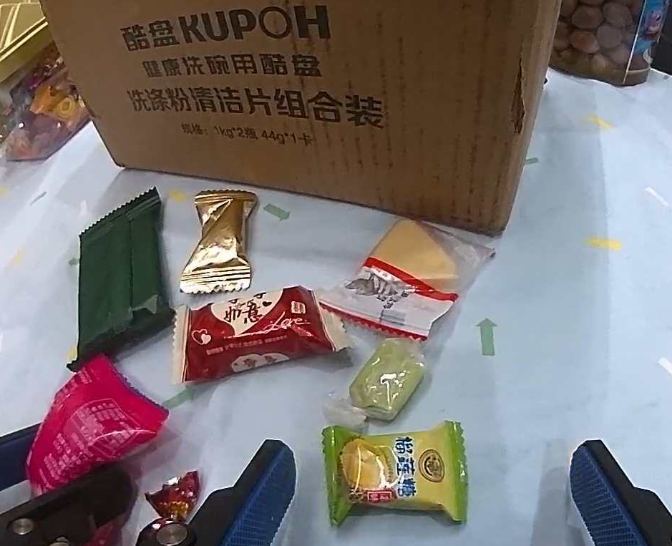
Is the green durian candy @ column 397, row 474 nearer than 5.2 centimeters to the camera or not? No
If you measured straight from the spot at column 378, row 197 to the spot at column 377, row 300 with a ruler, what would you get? I get 5.3 centimeters.
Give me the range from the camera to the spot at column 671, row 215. Roughly 16.4 centimeters from the viewpoint.
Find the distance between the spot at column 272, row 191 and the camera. Looks like 21.0 centimeters.
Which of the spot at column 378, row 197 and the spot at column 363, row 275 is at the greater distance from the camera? The spot at column 378, row 197 lies farther out.
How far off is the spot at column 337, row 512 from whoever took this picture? I'd say 11.4 centimeters.
